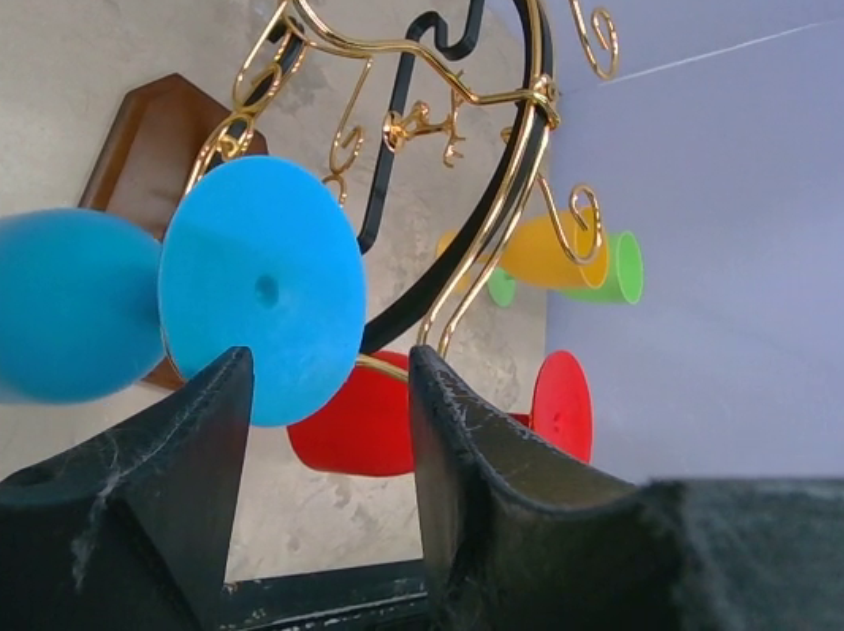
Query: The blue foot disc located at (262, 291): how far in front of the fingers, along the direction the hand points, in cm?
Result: ~2.6 centimetres.
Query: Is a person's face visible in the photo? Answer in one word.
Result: No
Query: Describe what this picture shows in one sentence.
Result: Dark gripper fingers reach toward a black and gold metal rack with curled hooks, with blue, red, yellow and green plastic goblets around it.
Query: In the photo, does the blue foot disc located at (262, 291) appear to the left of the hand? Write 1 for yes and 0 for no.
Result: 1
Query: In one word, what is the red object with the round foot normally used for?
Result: Drinking
